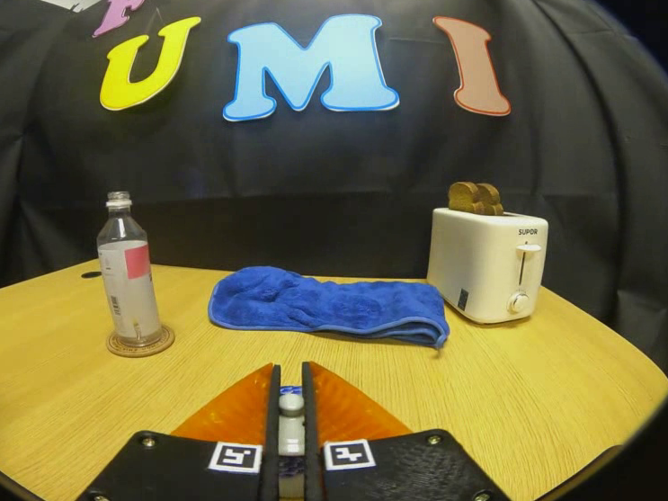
> Determine the distance from the teapot lid seen at (290,405) to the round coaster seen at (140,344). (Unit: m)
About 0.270 m
> Depth estimate for the round coaster seen at (140,344), please. (Unit: m)
About 0.263 m
> How far off is the white toaster seen at (488,264) from the folded blue towel seen at (331,305)? (Unit: m)
About 0.224 m
> What depth does the camera see the white toaster seen at (488,264) at? (Unit: m)
About 0.340 m
> Say the depth of the surface at (82,380). (Unit: m)
About 0.173 m
> What distance separates the surface at (153,263) from the camera? (Unit: m)
About 0.607 m
> How far does the folded blue towel seen at (331,305) lie from the point of view of this shot? (Unit: m)
About 0.388 m
